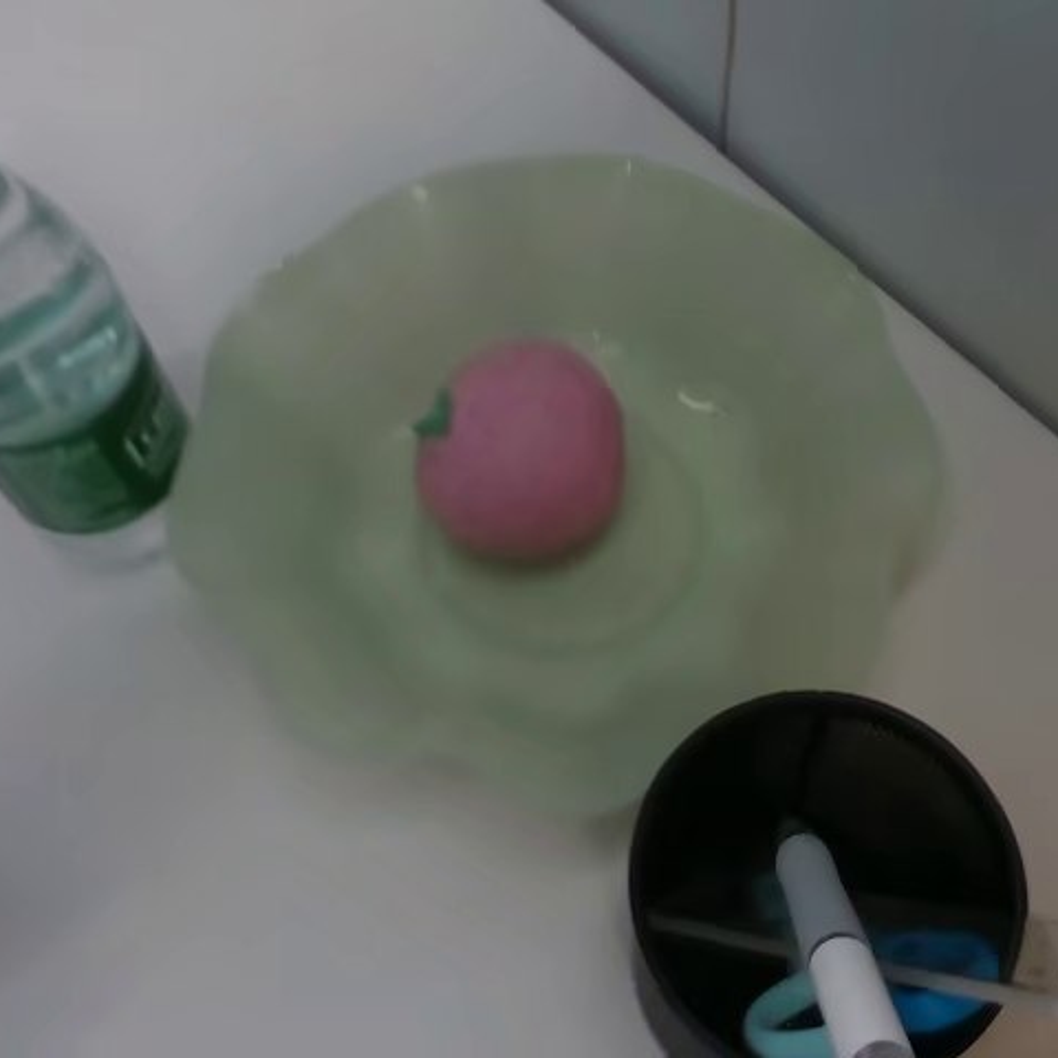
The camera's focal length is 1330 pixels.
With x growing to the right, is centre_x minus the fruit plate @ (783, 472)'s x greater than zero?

No.

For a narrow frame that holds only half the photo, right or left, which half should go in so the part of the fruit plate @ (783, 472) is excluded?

Left.

